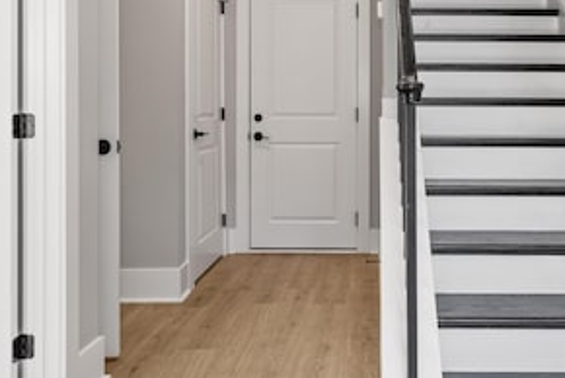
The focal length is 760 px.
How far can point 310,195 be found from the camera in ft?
18.3

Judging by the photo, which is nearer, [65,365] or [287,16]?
[65,365]

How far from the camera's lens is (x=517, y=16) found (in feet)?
12.7

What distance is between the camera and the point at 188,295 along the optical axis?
4.48 metres

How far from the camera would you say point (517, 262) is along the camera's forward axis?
8.39ft

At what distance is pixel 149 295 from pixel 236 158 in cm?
148

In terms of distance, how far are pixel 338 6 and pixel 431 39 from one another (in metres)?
1.92

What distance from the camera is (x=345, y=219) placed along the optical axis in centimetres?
555

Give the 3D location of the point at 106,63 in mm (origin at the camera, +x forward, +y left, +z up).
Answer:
(3403, 760, 554)

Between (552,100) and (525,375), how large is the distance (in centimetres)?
134

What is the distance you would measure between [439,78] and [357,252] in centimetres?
226

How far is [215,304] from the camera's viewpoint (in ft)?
14.0

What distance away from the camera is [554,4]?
3.97 metres

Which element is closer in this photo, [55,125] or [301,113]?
[55,125]

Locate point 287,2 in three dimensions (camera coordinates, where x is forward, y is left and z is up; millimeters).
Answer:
(5495, -36, 1358)

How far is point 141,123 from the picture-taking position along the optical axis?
14.4 feet

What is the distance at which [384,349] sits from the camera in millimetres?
2260

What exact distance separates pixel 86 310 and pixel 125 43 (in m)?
1.78

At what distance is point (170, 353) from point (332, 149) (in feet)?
7.99

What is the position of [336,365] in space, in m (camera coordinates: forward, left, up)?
(3.17, -0.22, -0.70)

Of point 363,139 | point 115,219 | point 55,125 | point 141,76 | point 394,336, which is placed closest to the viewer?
point 394,336

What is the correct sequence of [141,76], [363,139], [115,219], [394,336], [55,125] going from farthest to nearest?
[363,139] → [141,76] → [115,219] → [55,125] → [394,336]

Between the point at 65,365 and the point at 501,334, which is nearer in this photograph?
the point at 501,334
